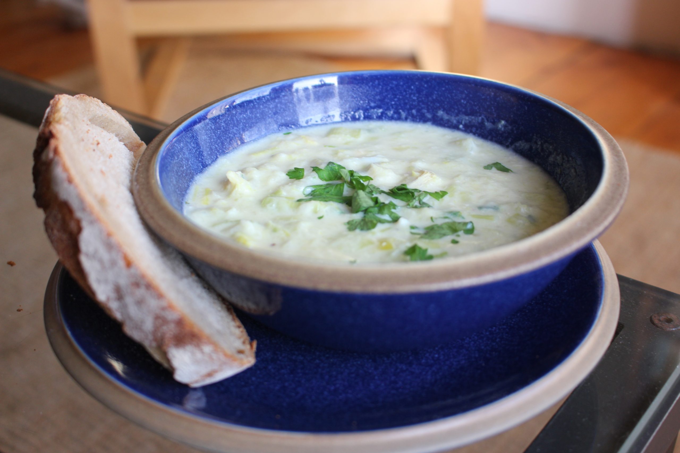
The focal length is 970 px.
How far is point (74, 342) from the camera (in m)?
0.336
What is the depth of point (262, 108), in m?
0.442
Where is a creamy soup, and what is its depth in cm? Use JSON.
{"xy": [374, 195], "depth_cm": 38.4}
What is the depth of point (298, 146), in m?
0.438
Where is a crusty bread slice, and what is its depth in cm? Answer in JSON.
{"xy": [127, 245], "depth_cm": 32.2}
